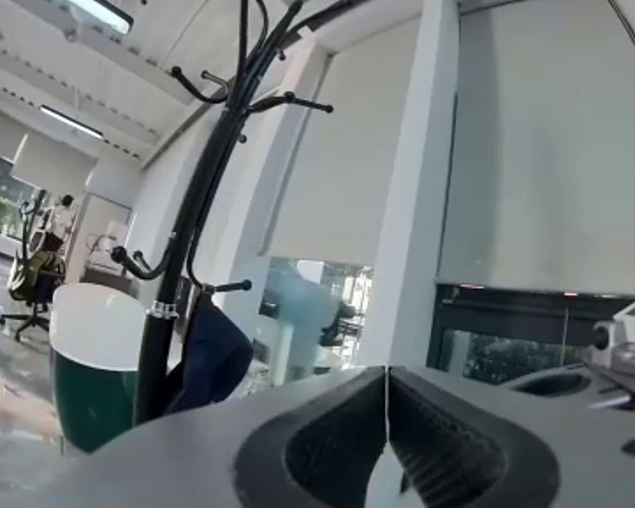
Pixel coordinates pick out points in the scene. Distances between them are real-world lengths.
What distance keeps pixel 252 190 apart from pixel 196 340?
103.2 centimetres

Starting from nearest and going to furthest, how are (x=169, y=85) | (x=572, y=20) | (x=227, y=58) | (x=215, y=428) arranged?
(x=215, y=428) < (x=572, y=20) < (x=227, y=58) < (x=169, y=85)

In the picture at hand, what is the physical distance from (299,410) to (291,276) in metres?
1.65

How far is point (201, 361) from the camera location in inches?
16.98

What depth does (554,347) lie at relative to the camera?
1.725 feet

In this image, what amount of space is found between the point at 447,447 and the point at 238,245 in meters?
1.31

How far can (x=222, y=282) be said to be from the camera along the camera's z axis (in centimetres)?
130.9

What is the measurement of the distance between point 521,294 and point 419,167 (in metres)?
0.47

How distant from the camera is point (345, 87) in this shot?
1.30 m

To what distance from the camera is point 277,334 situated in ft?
5.51

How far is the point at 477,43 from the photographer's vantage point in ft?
2.74

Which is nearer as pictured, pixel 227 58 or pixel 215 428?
pixel 215 428

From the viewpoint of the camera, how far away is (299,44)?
1.64 meters

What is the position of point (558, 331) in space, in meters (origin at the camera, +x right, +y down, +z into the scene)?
(0.627, 0.228, 0.517)

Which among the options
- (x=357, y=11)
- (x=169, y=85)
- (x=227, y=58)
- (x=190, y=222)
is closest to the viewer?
(x=190, y=222)

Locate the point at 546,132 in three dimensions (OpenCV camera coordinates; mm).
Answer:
(709, -388, 589)

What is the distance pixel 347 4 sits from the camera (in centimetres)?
46.9

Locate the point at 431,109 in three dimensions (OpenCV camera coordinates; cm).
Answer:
(33.6, -44.9, 69.3)

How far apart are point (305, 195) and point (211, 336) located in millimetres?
903

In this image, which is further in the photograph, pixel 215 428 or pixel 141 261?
pixel 141 261

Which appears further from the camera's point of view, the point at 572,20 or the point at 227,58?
the point at 227,58

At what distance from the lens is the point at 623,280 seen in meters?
0.39

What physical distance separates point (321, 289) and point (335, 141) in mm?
815
